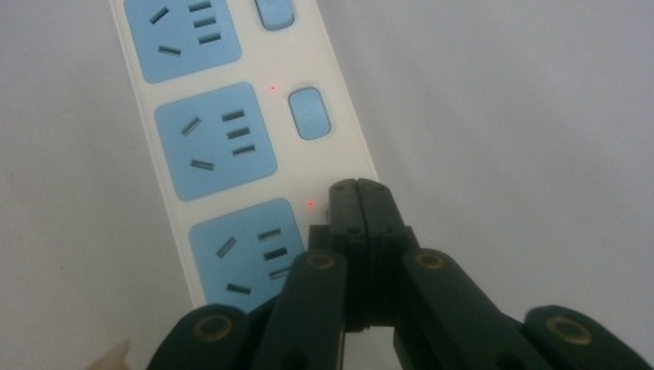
The blue switch seen at (x=310, y=113): how long?
Answer:
0.019 m
The blue switch seen at (x=310, y=113) width?
Answer:
0.012 m
What is the depth value of the strip seen at (x=215, y=142)?
Answer:
0.113 m
Straight-line distance, the blue switch seen at (x=310, y=113) to the strip seen at (x=215, y=142)?
Answer:
0.034 m
